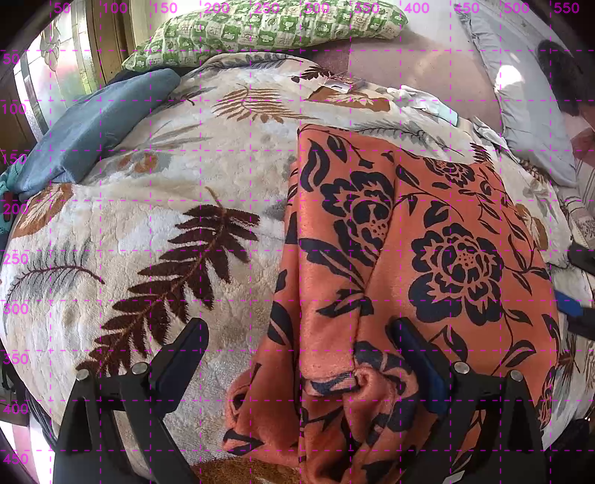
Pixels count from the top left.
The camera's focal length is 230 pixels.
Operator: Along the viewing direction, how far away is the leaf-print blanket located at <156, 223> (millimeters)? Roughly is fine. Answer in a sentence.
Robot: The leaf-print blanket located at <156, 223> sits 157 millimeters from the camera.
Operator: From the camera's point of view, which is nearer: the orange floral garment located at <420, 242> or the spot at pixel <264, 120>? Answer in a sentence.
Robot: Of the orange floral garment located at <420, 242> and the spot at pixel <264, 120>, nearest the camera position is the orange floral garment located at <420, 242>.
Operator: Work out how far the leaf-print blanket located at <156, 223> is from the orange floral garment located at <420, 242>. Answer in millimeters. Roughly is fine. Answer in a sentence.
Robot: A string stretched from the leaf-print blanket located at <156, 223> to the orange floral garment located at <420, 242> would measure 188 millimeters.
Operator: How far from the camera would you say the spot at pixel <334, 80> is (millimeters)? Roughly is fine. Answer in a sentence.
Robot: The range from the camera to the spot at pixel <334, 80> is 365 millimeters.
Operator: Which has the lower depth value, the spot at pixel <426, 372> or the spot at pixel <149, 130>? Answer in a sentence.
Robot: Between the spot at pixel <426, 372> and the spot at pixel <149, 130>, the lens is nearest to the spot at pixel <426, 372>.
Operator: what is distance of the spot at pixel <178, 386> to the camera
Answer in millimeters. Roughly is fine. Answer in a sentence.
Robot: From where the picture was taken, the spot at pixel <178, 386> is about 72 millimeters away.
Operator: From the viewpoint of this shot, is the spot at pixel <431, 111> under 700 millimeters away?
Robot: yes
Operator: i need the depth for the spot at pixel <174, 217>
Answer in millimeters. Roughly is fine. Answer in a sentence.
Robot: From the viewpoint of this photo, the spot at pixel <174, 217> is 161 millimeters away.
